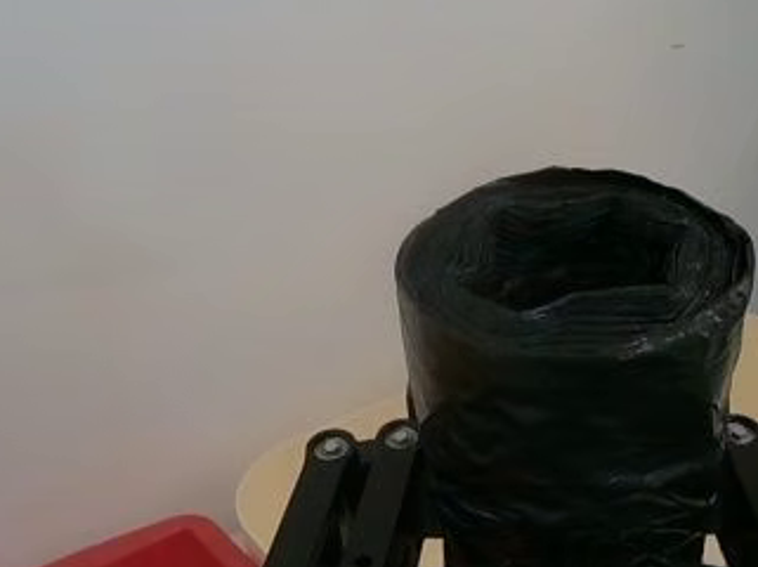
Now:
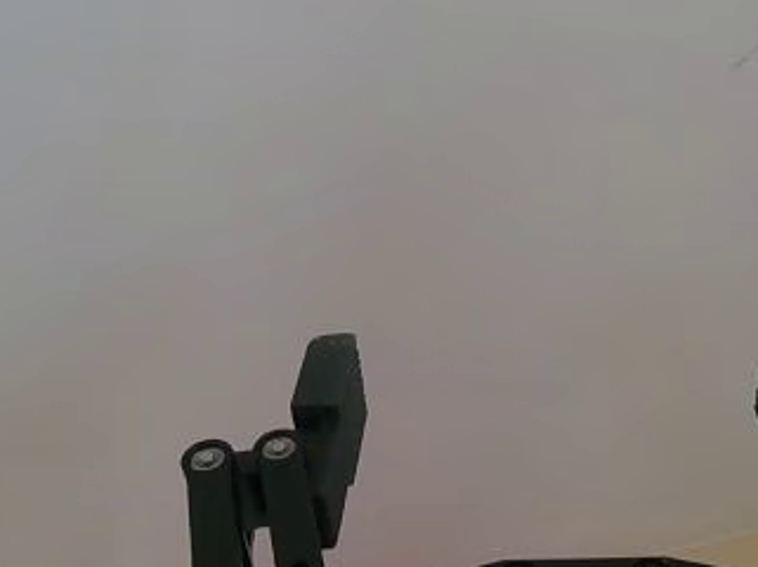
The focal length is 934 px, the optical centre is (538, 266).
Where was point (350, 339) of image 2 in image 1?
moved
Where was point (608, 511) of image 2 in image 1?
[269, 383]
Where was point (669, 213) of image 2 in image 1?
[275, 36]
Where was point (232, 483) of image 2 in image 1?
on the gripper
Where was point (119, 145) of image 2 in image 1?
out of view
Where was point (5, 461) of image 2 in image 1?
out of view
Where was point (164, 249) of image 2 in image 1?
out of view
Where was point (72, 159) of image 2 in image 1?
out of view
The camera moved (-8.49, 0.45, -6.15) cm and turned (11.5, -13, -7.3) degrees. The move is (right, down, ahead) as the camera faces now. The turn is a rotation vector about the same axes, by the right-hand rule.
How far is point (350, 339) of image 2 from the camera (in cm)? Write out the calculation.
Match in image 1: it moved, so can't triangulate
Depth by eye: about 17.6 cm
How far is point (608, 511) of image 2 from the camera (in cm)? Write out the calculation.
Match in image 1: (269, 383)
Lens distortion: small
Without the rotation = (269, 383) rotated by (-11.5, 13, 7.3) degrees = (457, 550)
Disparity in x = 457 - 608 = -151 px
Pixels from centre = 457 - 538 = -81 px
Depth = (focal length * move right - pixels from centre * move ahead) / disparity = (934 * (-8.49) - (-81) * (-6.15)) / (-151) = (-7929.66 - 498.15) / (-151) = -8427.81 / (-151) = 55.8 cm
